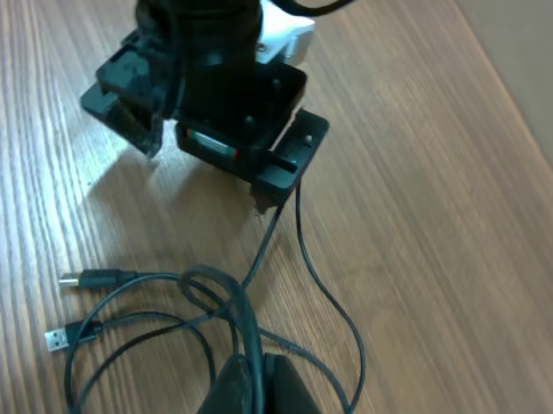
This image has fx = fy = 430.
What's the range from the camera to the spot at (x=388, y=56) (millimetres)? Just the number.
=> 489
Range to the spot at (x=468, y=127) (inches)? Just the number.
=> 19.4
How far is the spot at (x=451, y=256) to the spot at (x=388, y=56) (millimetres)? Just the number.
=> 231
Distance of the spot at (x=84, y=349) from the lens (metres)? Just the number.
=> 0.274
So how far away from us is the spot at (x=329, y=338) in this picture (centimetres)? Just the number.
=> 33.8
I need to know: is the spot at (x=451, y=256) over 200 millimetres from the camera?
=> yes
